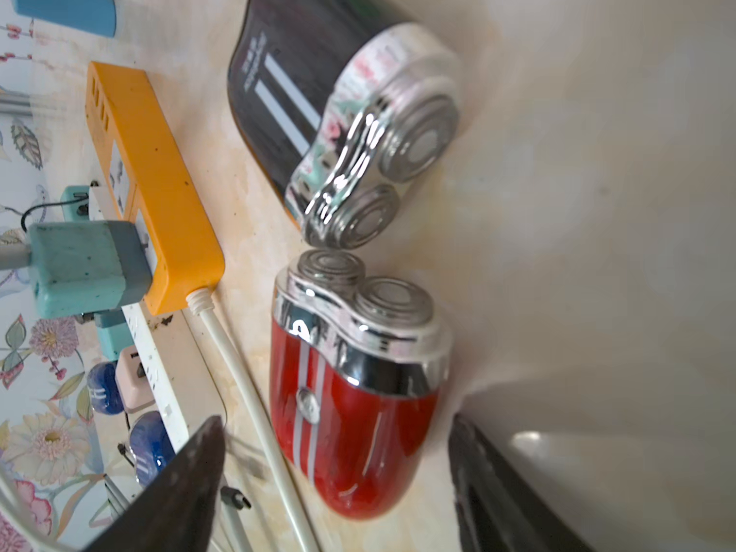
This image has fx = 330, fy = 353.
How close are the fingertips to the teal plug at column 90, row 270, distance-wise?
Estimated at 144 millimetres.
